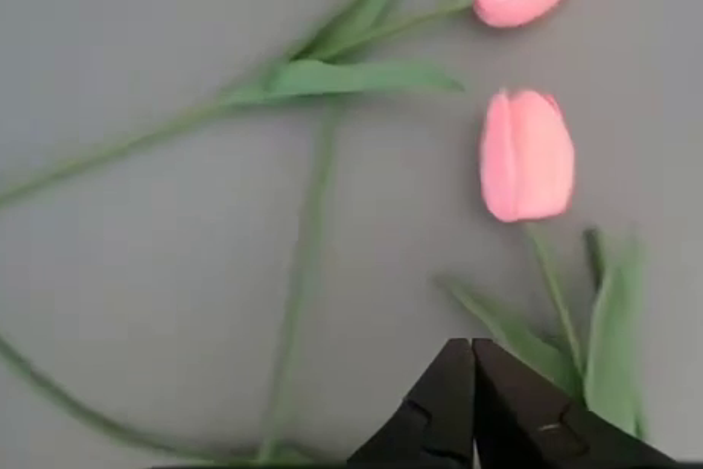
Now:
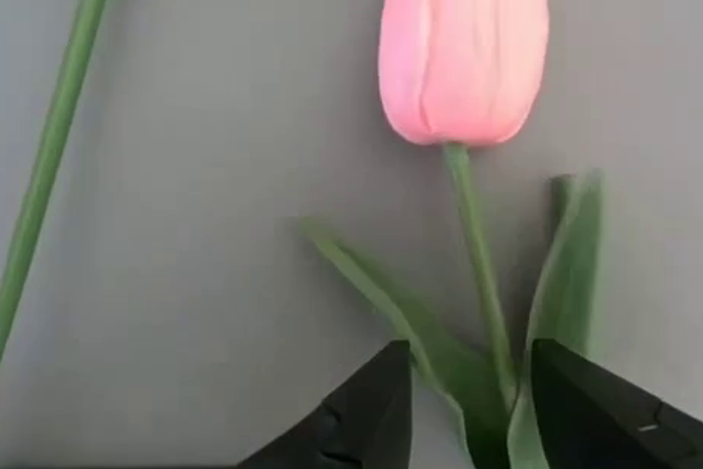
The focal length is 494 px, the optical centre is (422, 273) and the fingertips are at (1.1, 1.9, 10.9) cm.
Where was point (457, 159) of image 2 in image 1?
[530, 228]
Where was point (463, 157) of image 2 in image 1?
[534, 226]
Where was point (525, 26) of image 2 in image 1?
[558, 156]
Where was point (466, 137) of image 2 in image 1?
[532, 219]
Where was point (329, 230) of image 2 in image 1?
[459, 280]
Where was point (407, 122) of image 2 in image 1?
[499, 216]
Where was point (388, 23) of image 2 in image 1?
[487, 158]
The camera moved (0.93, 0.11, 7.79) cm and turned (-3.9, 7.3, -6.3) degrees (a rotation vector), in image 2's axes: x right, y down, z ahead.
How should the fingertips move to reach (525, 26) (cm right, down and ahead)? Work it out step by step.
Match in image 1: (558, 156)
Lens distortion: small
Corrected for the turn = (558, 156) rotated by (3.9, -7.3, 6.3) degrees = (508, 136)
Disparity in y = 136 - 26 = 110 px
Pixels from centre = 136 - 273 = -137 px
Depth = (focal length · move down - pixels from centre · move ahead) / disparity = (494 · 0.11 - (-137) · 7.79) / 110 = (54.34 - (-1067.23)) / 110 = 1121.57 / 110 = 10.2 cm
Right of the camera = (x - centre x) · depth / focal length = (525 - 422) · 10.2 / 494 = 2.1 cm
Down from the camera = (y - centre y) · depth / focal length = (26 - 273) · 10.2 / 494 = -5.1 cm
Offset = (right, down, depth) - fingertips = (2.1, -5.1, 10.2) - (1.1, 1.9, 10.9) = (1.0, -7.0, -0.7) cm
Between the fingers? no
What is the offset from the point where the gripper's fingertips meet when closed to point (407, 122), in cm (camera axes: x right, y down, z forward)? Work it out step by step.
Match in image 1: (499, 216)
Lens distortion: small
Corrected for the turn = (499, 216) rotated by (3.9, -7.3, 6.3) degrees = (444, 188)
Disparity in y = 188 - 122 = 66 px
Pixels from centre = 188 - 273 = -85 px
Depth = (focal length · move down - pixels from centre · move ahead) / disparity = (494 · 0.11 - (-85) · 7.79) / 66 = (54.34 - (-662.15)) / 66 = 716.49 / 66 = 10.9 cm
Right of the camera = (x - centre x) · depth / focal length = (407 - 422) · 10.9 / 494 = -0.3 cm
Down from the camera = (y - centre y) · depth / focal length = (122 - 273) · 10.9 / 494 = -3.3 cm
Offset = (right, down, depth) - fingertips = (-0.3, -3.3, 10.9) - (1.1, 1.9, 10.9) = (-1.4, -5.2, 0.0) cm
Between the fingers? no
